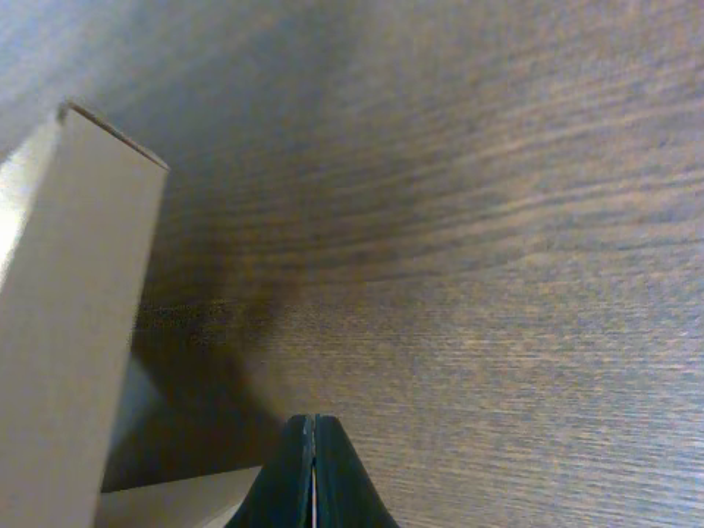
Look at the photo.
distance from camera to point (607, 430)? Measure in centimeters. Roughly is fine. Maybe 14 centimeters.
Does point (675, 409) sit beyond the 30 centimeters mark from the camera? no
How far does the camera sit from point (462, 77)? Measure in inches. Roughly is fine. It's 6 inches away.
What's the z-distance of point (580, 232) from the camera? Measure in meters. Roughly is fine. Point (580, 232) sits about 0.14 meters away.
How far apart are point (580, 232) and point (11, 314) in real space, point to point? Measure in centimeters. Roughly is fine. Around 15 centimeters, point to point.
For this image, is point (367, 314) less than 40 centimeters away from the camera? yes
